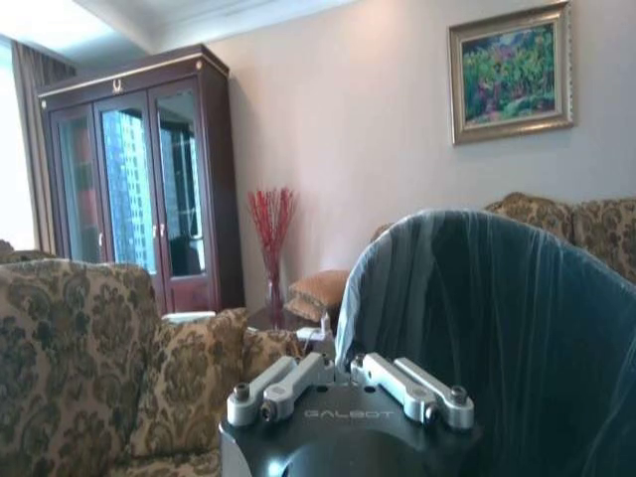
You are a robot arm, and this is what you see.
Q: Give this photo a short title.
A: Living room seen over a robot gripper
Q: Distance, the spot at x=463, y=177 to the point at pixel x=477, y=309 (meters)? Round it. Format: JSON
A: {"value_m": 2.4}
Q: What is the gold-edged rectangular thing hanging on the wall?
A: It is a framed painting of a colorful, leafy scene.
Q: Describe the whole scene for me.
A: A robot gripper points into a living room with patterned sofas and a chair covered in clear plastic. Behind them are a dark wood cabinet with glass doors and a vase of red stems. A framed painting hangs on the pale wall.
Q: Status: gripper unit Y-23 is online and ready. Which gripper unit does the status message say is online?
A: Y-23
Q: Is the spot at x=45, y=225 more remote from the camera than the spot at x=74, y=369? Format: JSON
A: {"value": true}
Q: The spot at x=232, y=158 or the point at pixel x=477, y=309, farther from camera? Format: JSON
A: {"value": "spot at x=232, y=158"}
